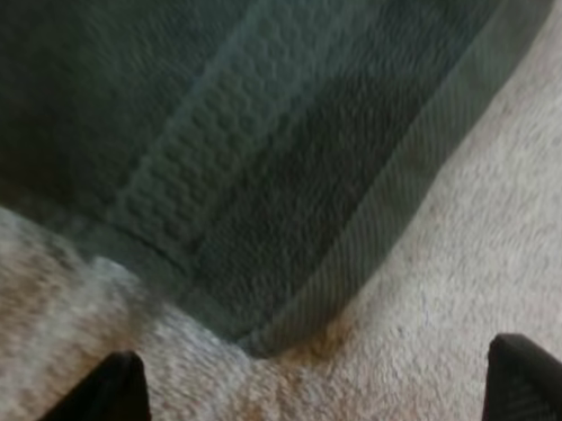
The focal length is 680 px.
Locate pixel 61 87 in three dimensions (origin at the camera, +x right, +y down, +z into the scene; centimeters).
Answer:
(-5.5, -3.1, 17.4)

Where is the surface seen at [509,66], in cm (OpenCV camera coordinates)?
(6.4, -4.0, 19.2)

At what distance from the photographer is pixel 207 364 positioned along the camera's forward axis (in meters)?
0.18

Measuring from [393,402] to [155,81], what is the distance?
4.17 inches

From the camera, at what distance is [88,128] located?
0.17m

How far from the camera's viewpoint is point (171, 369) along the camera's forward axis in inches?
6.99

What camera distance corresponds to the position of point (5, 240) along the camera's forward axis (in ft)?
0.56

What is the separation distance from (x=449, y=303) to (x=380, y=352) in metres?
0.02

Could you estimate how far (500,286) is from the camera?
0.630 feet

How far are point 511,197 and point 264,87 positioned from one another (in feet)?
0.25

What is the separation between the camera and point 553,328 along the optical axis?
19.4cm

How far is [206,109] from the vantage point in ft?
0.58

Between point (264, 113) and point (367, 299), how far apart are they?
5.8 cm

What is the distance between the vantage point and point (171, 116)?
17.6cm

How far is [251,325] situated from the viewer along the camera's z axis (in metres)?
0.18

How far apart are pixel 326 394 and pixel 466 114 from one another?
0.282 feet

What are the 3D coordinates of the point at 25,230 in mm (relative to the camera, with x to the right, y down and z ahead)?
(-64, 5, 173)

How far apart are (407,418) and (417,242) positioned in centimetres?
4.8
